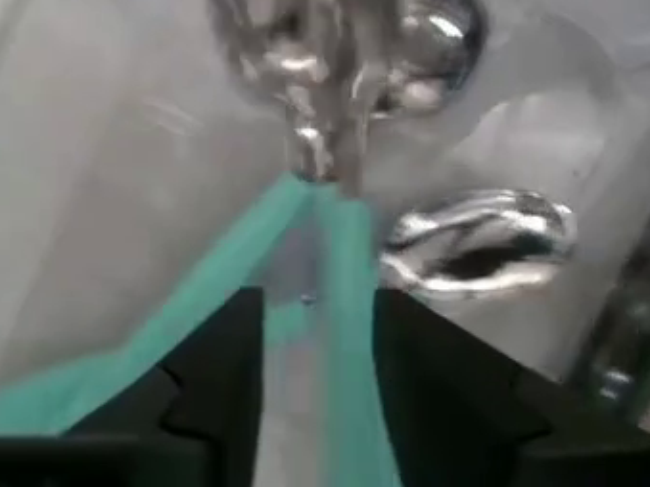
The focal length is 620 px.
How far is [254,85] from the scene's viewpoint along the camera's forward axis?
18.1 centimetres

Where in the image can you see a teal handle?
(217,301)

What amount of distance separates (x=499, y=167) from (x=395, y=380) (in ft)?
0.45

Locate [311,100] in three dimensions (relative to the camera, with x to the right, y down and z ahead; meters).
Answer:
(-0.004, -0.040, 0.174)

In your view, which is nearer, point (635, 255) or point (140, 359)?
point (140, 359)

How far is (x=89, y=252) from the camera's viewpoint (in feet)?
0.67

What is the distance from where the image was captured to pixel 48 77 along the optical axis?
192 millimetres

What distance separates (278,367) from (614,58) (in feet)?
0.50

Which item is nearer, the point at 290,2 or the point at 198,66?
the point at 290,2

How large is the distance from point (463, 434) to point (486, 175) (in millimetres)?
152

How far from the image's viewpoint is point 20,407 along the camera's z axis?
203mm

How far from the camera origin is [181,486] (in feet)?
0.15

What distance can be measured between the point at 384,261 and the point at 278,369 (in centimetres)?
4.8

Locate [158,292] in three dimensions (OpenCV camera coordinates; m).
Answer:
(-0.057, 0.017, 0.209)

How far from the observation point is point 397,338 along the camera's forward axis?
93 mm

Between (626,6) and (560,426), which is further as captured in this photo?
(626,6)

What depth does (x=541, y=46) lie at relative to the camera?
21.2 cm

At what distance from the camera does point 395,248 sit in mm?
201
